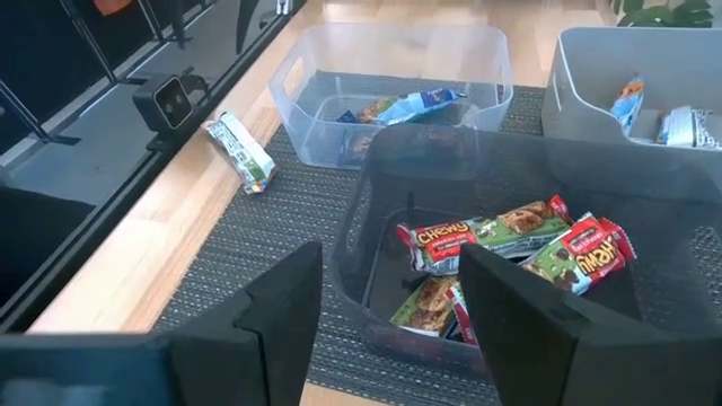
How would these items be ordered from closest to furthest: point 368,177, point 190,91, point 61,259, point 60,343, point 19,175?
point 60,343, point 368,177, point 61,259, point 190,91, point 19,175

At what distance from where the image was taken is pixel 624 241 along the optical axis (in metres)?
0.219

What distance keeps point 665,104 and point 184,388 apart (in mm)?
470

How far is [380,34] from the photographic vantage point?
0.390 meters

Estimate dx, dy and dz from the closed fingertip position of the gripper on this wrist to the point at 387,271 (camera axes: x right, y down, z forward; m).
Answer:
(0.009, 0.032, 0.159)

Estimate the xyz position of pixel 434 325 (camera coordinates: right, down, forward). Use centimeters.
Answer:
(4.4, 7.3, 21.7)

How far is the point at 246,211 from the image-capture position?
12.53 inches

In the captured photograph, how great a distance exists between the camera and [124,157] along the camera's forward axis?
5.346ft

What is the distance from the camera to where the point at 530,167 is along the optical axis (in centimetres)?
25.3

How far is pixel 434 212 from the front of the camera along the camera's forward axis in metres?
0.303

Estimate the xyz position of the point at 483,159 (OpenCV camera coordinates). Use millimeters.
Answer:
(87, -30, 259)

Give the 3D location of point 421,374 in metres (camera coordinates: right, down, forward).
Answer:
(0.036, 0.104, 0.218)

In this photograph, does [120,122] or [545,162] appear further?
[120,122]

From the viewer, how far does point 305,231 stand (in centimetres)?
29.8

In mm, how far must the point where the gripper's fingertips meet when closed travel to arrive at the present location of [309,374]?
149

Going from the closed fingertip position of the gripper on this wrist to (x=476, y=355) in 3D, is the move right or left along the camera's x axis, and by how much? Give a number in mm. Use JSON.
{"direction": "right", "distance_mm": 47}

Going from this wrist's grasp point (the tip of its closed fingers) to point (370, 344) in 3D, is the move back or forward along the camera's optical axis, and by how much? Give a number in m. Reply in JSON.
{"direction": "forward", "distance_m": 0.122}

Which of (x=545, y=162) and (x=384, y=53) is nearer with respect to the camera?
(x=545, y=162)

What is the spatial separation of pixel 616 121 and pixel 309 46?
295 mm

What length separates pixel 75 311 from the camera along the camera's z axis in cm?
26.4

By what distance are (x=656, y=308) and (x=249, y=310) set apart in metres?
0.274

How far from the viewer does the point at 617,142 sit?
26.4 cm

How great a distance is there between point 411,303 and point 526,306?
16.5 cm

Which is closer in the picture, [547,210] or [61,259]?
[547,210]

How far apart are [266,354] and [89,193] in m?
1.809

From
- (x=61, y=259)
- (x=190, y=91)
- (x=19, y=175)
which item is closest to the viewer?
(x=61, y=259)

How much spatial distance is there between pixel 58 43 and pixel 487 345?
2.464m
